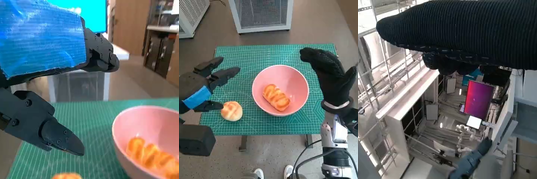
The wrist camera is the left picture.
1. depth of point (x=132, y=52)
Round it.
From the viewpoint of this photo, point (x=132, y=52) is 3.6m away.
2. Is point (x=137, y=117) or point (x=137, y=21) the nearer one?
Weighing point (x=137, y=117) against point (x=137, y=21) for camera distance, the nearer is point (x=137, y=117).
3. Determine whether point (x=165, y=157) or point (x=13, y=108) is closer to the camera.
In this photo, of point (x=165, y=157) and point (x=13, y=108), the one closer to the camera is point (x=13, y=108).
